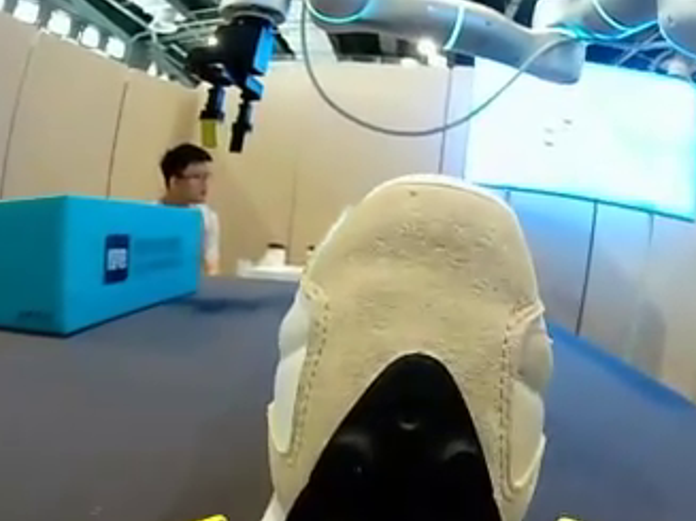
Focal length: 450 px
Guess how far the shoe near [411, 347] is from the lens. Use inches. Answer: 3.3 inches.
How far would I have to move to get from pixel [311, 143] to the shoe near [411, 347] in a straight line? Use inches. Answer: 98.4 inches.
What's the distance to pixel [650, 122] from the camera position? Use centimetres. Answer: 155.3 centimetres.
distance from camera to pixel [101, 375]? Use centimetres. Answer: 29.6 centimetres.
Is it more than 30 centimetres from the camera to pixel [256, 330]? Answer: Yep.
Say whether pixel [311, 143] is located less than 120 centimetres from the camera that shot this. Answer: Nope.
